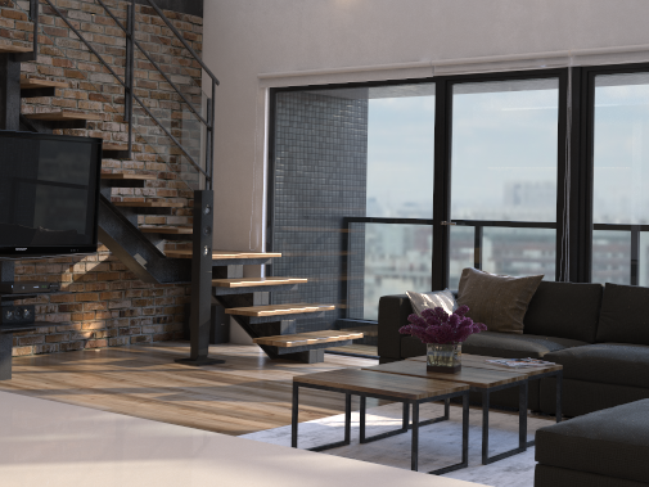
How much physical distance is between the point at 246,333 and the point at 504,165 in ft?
8.50

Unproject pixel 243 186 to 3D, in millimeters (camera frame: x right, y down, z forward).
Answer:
(-650, -455, 9107)

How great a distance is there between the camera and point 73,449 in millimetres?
1776

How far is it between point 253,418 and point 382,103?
3.20 meters

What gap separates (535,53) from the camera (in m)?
7.49

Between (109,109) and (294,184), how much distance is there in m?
1.54

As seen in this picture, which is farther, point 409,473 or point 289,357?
point 289,357

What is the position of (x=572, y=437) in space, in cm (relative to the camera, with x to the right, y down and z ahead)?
(84, 66, 396)

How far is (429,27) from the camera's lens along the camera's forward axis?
802cm

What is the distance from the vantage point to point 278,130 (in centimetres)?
896

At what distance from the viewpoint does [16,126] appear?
6927 mm

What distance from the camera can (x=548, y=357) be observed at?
6.18 m

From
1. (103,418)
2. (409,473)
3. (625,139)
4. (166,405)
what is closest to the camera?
(409,473)

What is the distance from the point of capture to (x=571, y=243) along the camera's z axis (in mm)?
7436

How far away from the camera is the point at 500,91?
7789 millimetres

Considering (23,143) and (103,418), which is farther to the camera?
(23,143)

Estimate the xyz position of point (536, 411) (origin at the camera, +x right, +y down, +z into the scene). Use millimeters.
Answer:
(1153, 913, 6319)

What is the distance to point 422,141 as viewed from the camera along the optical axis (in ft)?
26.8

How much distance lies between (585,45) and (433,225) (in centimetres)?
165

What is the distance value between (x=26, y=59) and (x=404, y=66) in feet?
8.90

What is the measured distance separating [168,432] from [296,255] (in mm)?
6948

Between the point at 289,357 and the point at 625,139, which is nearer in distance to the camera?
the point at 625,139

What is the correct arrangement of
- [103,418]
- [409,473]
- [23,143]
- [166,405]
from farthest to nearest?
[23,143] > [166,405] > [103,418] > [409,473]
